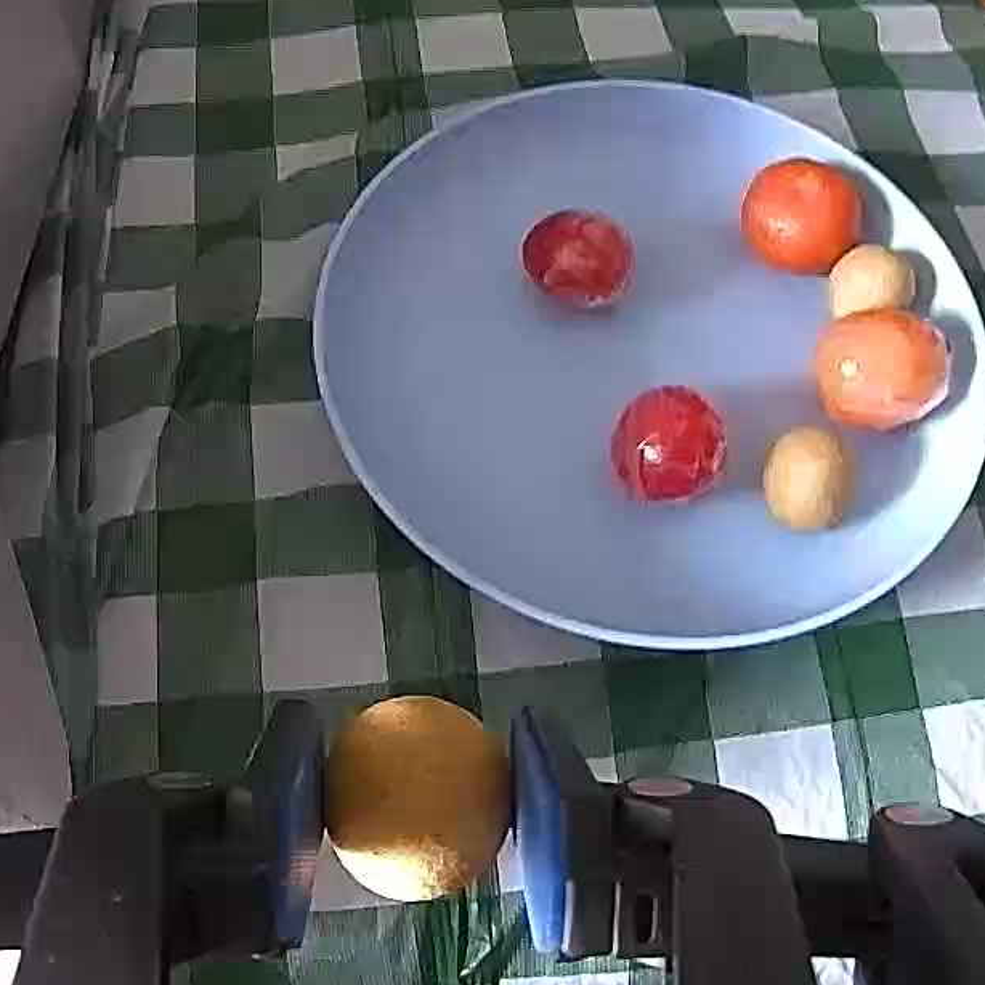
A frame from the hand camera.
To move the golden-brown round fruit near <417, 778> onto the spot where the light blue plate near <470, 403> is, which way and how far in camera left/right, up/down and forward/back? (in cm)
right 1.4, up 4.8, forward 21.1
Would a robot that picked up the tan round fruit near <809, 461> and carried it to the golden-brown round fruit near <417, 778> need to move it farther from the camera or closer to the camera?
closer
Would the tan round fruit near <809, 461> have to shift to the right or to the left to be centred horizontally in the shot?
left
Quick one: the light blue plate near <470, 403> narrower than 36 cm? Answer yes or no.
yes
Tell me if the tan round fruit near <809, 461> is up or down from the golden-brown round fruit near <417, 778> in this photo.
up
